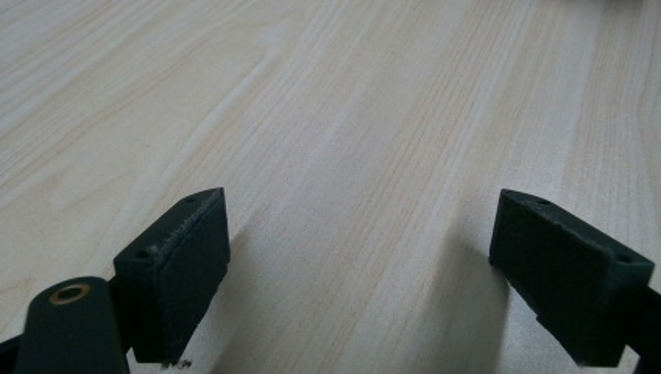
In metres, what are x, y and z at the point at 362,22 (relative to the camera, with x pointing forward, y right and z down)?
(0.156, 0.015, -0.076)

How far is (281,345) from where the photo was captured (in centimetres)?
9.2

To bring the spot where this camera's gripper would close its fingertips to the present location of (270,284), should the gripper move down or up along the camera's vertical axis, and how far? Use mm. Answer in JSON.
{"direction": "down", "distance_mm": 21}

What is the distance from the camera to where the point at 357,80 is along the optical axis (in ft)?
0.454

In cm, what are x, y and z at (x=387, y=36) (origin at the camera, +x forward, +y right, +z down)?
(15.2, 2.5, -6.8)

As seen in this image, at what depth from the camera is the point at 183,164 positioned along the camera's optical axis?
118 millimetres

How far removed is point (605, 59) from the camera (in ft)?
0.478

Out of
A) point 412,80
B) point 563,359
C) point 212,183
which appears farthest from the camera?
point 412,80

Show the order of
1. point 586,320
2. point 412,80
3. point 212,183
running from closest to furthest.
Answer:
point 586,320, point 212,183, point 412,80

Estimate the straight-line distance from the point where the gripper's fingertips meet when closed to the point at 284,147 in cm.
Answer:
3.5

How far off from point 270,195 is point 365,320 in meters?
0.049

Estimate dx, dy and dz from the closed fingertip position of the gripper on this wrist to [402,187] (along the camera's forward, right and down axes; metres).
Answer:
(0.002, 0.015, -0.007)

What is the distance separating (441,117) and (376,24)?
0.194 ft

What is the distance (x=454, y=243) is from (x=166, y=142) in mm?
106

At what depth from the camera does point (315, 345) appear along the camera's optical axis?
0.092 meters

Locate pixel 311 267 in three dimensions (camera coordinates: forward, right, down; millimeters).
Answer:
(102, -6, 24)

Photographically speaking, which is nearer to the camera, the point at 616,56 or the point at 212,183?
the point at 212,183

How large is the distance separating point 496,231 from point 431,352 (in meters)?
0.037

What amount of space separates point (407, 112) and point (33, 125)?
0.141 m

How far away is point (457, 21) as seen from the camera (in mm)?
158

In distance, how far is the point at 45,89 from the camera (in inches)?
5.30

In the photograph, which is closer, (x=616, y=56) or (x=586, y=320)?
(x=586, y=320)

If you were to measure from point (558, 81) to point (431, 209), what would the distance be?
85 millimetres

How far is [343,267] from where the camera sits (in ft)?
0.335

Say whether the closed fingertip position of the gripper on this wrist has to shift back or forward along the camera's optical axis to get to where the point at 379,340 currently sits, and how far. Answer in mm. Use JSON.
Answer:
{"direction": "back", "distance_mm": 21}

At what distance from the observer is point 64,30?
0.498ft

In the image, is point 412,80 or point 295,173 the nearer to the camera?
point 295,173
